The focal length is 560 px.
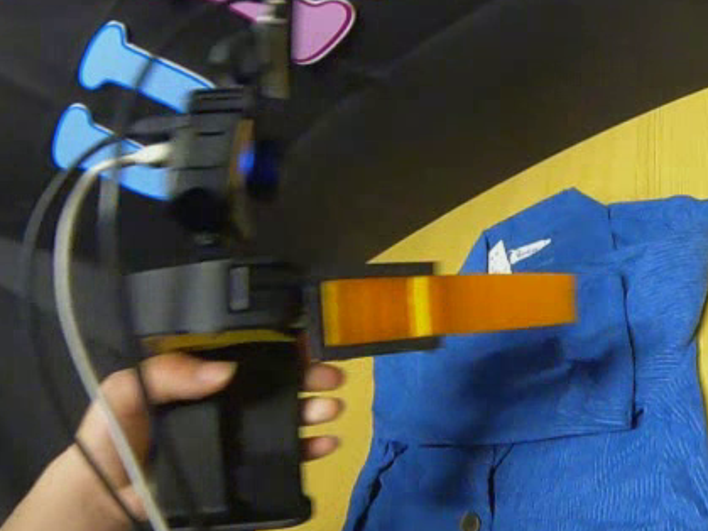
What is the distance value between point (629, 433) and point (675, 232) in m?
0.181

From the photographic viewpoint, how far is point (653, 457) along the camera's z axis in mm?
269

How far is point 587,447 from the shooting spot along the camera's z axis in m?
0.322

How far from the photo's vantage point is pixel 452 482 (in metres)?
0.416

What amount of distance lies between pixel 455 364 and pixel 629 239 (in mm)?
209

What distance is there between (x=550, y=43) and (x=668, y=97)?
0.510ft

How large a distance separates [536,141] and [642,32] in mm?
220

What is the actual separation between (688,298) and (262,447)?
28.2cm

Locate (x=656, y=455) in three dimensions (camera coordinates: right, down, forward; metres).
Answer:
(0.179, 0.129, 0.268)

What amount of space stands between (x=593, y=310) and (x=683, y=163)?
20.2cm

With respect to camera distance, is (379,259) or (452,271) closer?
(452,271)

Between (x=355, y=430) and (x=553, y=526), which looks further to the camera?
(x=355, y=430)

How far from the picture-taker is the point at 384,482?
504 mm

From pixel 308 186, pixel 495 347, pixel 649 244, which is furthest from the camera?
pixel 308 186

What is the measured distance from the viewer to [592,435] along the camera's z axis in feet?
1.067

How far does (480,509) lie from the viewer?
1.203 ft

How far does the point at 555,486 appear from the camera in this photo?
324 mm

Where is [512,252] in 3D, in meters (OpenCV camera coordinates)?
(0.172, -0.017, 0.575)

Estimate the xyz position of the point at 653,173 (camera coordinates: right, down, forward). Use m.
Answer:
(0.277, -0.114, 0.464)

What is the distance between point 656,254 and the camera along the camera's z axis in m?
0.348

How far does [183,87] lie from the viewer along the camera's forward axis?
663 millimetres

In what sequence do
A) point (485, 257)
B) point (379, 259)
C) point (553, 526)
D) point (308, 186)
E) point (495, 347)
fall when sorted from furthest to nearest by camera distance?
1. point (379, 259)
2. point (308, 186)
3. point (485, 257)
4. point (495, 347)
5. point (553, 526)

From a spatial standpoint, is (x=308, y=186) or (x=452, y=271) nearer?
(x=452, y=271)
